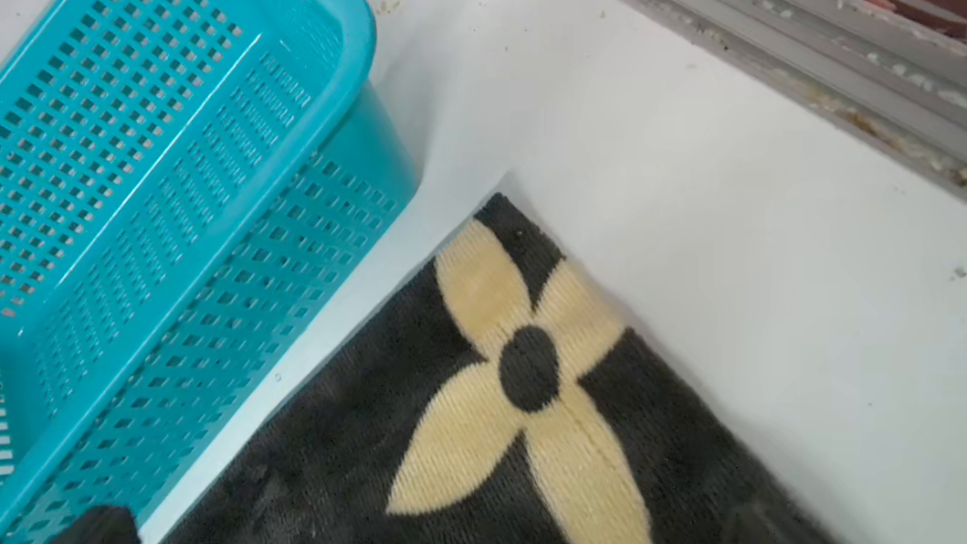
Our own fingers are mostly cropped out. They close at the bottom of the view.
Measured from the fingertips, the teal basket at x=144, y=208 is 0.384 metres away.
